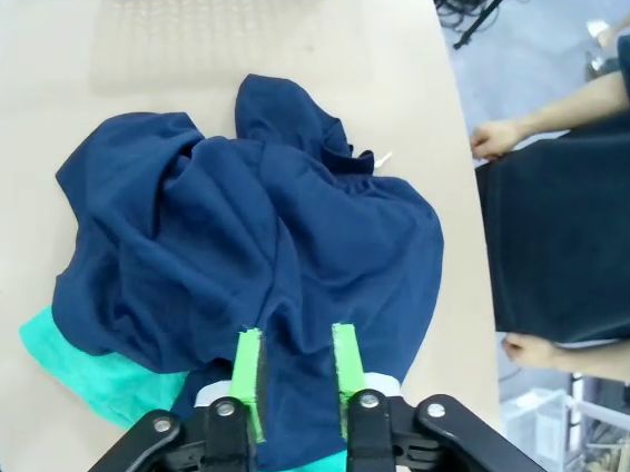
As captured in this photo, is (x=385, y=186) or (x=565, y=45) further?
(x=565, y=45)

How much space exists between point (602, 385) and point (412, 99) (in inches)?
78.20

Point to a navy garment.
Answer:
(244, 232)

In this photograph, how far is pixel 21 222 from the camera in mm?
333

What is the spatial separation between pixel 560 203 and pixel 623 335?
0.230 m

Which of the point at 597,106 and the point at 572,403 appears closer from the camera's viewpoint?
the point at 597,106

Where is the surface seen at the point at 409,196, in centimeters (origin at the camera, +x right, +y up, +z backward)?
(8.8, 3.7, -37.2)

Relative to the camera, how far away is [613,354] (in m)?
0.481

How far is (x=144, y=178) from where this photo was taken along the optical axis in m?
0.258

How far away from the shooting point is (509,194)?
1.969 feet

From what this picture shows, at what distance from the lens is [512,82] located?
1.614m

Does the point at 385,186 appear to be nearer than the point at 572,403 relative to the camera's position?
Yes

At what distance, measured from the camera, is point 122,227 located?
248 millimetres

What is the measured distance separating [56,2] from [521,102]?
1794 mm

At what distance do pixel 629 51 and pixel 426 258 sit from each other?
46.3 cm

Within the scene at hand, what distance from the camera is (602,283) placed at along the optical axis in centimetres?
44.2

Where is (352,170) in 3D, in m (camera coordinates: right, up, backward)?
(0.036, 0.064, -0.391)

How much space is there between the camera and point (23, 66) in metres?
0.344
